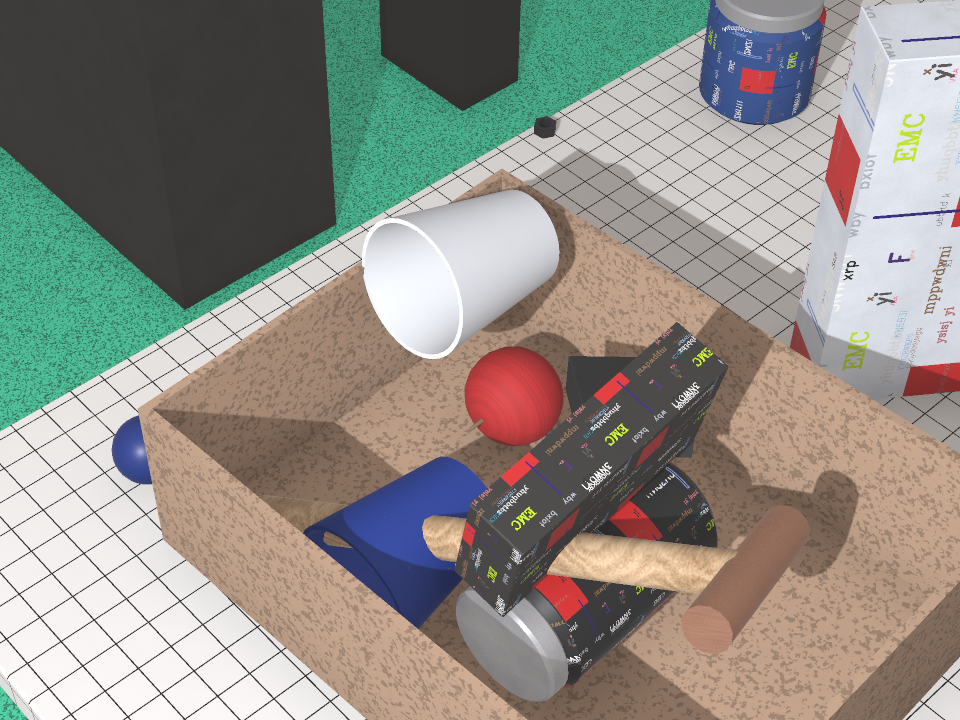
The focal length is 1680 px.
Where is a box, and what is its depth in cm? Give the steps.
Location: (587, 467)
Edges: (465, 580), (710, 352)
Size in the image = sqrt((710 - 465)^2 + (580 - 352)^2) = 335 px
Actual size: about 17.9 cm
Depth = focal length * actual size / size in the image = 1680 * 17.9 / 335 = 89.8 cm
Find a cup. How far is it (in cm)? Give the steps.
Location: (478, 259)
Edges: (377, 314), (533, 198)
Size in the image = sqrt((533 - 377)^2 + (314 - 198)^2) = 194 px
Actual size: about 12.1 cm
Depth = focal length * actual size / size in the image = 1680 * 12.1 / 194 = 104.8 cm
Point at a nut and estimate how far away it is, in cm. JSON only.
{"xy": [545, 127], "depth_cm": 132.9}
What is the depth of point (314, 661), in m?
0.964
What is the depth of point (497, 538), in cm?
84.1
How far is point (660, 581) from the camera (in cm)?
87.2
